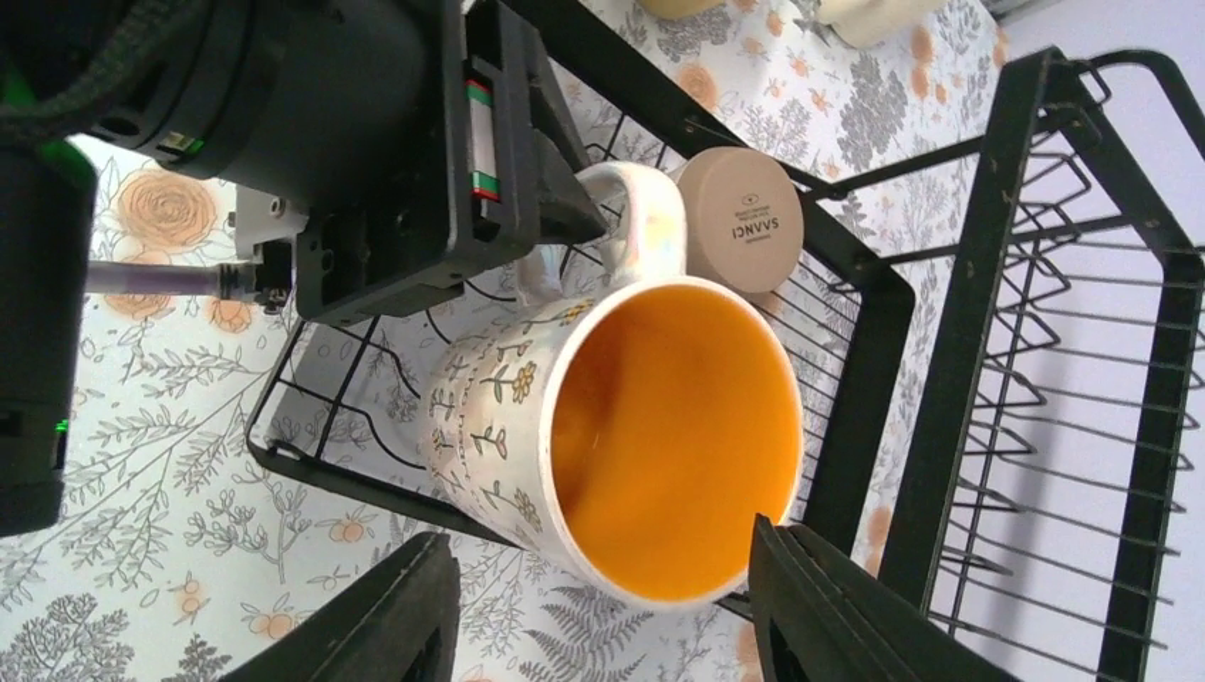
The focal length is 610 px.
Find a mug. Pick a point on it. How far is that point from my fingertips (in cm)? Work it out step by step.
Where the fingertips would meet: pixel (617, 563), depth ≈ 9.5 cm
Mug: pixel (613, 408), depth ≈ 25.0 cm
Ahead = object depth − fingertip depth = 25.0 − 9.5 = 15.5 cm
Right of the fingertips ≈ 0.1 cm
Down from the fingertips ≈ -0.9 cm
Distance = √(ahead² + right² + down²) = √(15.5² + 0.1² + (-0.9)²) = 15.5 cm
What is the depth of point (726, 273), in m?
0.347
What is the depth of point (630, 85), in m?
0.384
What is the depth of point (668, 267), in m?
0.175
